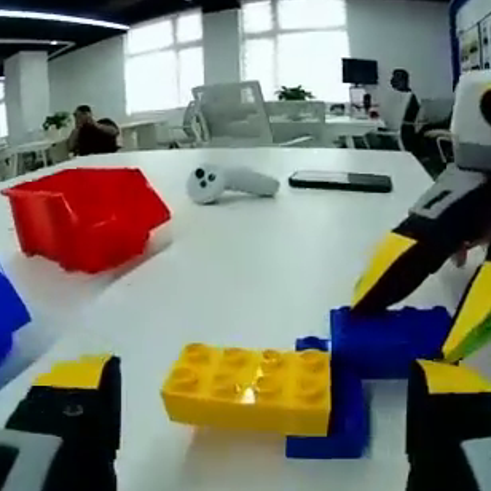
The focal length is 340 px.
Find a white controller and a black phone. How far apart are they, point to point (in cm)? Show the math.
White controller: pixel (209, 180), depth ≈ 46.4 cm
Black phone: pixel (310, 180), depth ≈ 52.9 cm
Difference across the image ≈ 15.1 cm
Depth difference = 52.9 − 46.4 = 6.5 cm
Distance = √(difference across the image² + depth difference²) = √(15.1² + 6.5²) = 16.4 cm
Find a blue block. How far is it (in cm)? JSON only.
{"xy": [377, 345], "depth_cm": 12.9}
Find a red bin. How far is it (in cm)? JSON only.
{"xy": [99, 209], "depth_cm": 37.5}
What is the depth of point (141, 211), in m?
0.322
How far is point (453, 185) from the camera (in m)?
0.172
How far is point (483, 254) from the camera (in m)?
0.271
